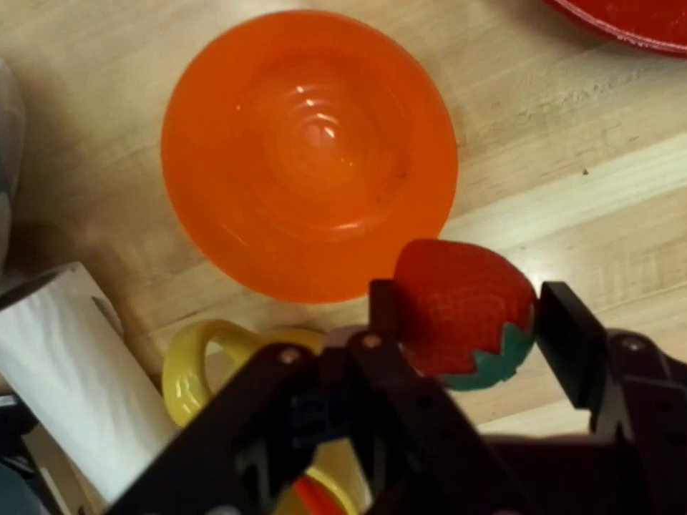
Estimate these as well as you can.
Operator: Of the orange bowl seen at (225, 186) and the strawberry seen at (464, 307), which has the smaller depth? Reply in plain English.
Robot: That's the strawberry.
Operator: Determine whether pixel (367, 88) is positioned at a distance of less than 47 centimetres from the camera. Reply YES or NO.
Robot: YES.
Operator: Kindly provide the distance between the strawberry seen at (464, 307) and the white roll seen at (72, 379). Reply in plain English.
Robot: approx 21.7 centimetres
